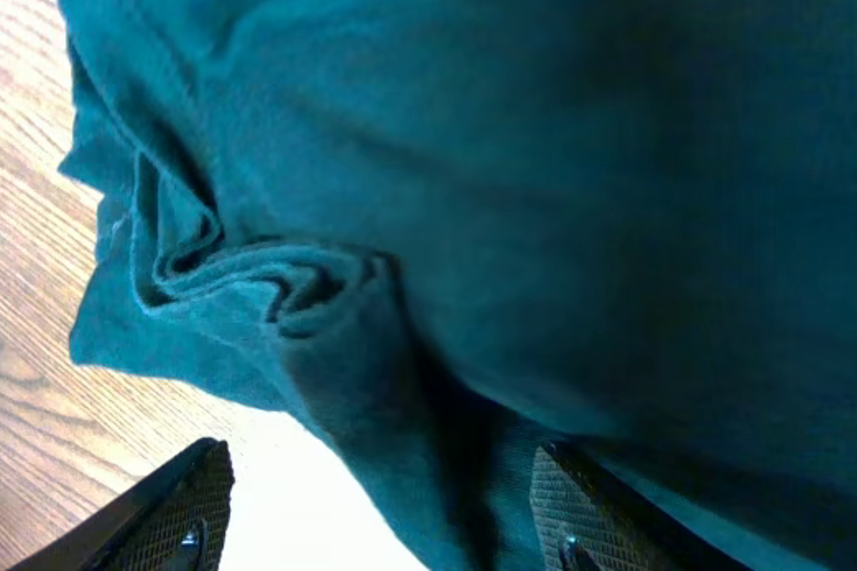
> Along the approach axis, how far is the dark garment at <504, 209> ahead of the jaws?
0.025 m
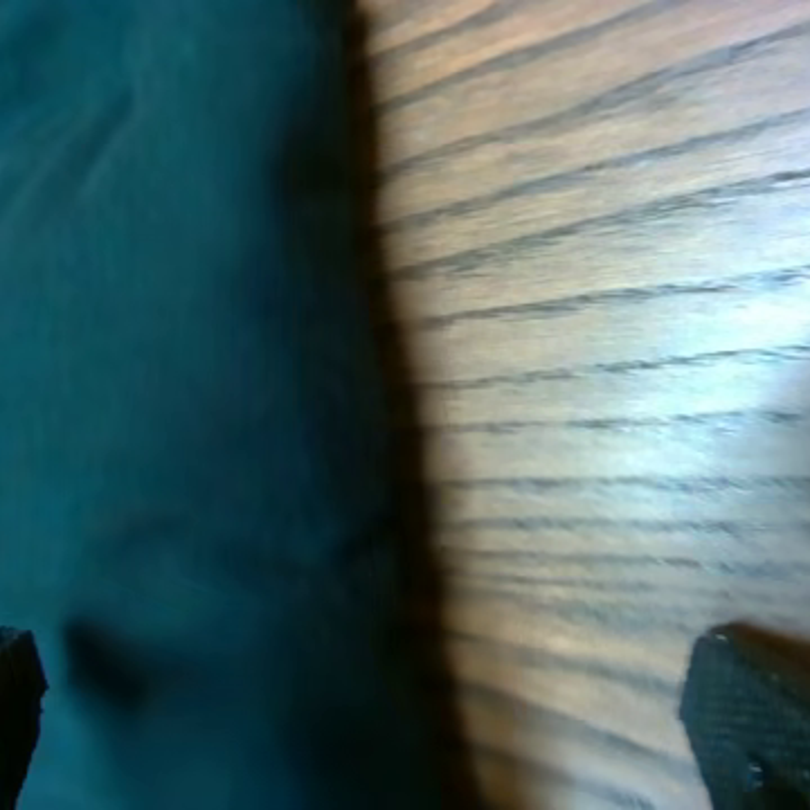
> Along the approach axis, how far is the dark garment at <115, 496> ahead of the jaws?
0.033 m
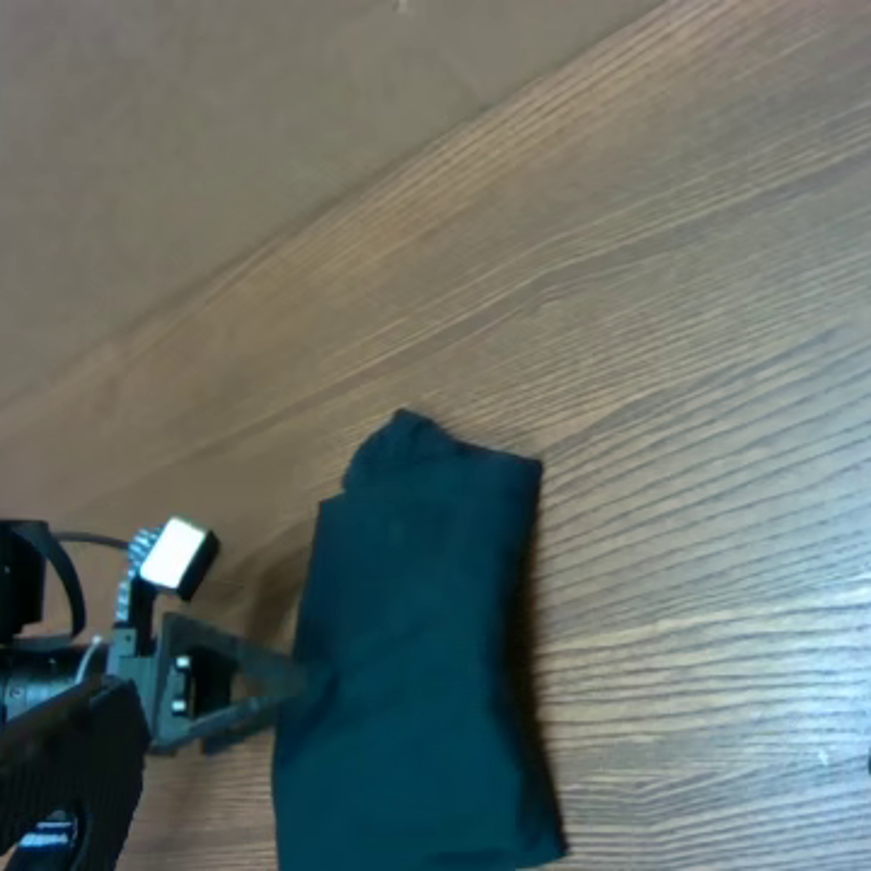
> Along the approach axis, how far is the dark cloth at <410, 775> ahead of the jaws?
0.229 m
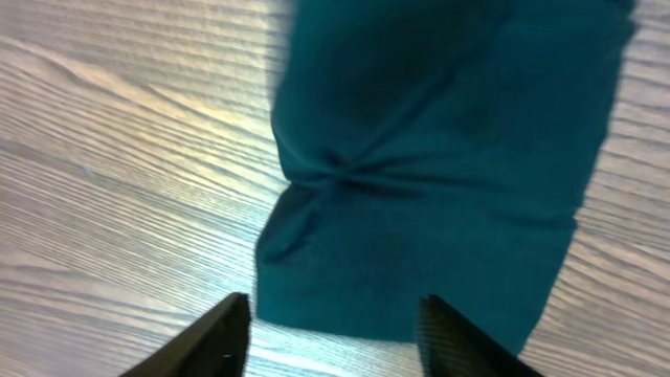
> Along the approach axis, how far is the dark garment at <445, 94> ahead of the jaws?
0.125 m
